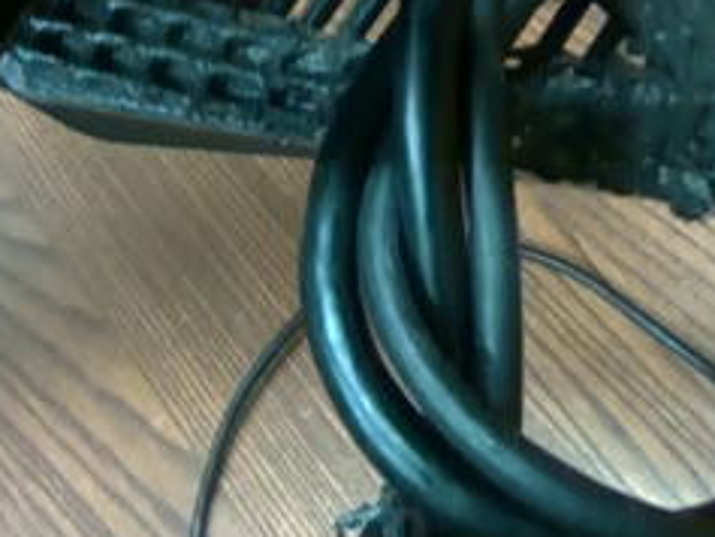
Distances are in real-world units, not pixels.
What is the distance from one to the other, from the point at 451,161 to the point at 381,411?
2.2 cm

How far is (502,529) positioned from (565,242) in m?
0.29

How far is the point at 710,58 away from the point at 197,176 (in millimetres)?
367

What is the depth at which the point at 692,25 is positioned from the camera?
0.08m

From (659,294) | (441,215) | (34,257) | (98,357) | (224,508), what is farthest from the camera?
(34,257)

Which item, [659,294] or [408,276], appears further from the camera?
[659,294]

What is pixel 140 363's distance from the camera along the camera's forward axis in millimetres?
417

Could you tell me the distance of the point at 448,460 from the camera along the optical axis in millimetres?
81

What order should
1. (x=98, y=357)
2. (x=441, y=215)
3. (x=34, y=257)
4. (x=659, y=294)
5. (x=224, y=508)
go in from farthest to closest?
(x=34, y=257), (x=98, y=357), (x=224, y=508), (x=659, y=294), (x=441, y=215)

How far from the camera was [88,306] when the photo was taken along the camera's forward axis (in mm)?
436

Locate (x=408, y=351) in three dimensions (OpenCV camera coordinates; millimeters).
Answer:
(5, 7, 83)

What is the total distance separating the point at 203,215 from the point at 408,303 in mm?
351

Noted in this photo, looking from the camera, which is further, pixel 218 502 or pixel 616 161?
pixel 218 502

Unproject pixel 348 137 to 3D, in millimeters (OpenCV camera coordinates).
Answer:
(-1, -12, 88)

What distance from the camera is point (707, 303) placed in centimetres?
33.7

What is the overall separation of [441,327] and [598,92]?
0.03m

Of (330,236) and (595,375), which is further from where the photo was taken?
(595,375)

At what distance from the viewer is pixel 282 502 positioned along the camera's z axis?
0.38m

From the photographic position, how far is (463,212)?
86 millimetres

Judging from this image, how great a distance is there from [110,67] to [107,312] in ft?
1.11

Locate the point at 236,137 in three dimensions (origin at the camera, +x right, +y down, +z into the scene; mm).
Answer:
(-12, -14, 104)

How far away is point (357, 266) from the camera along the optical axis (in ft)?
0.28

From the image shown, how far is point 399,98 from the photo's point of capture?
0.280 feet
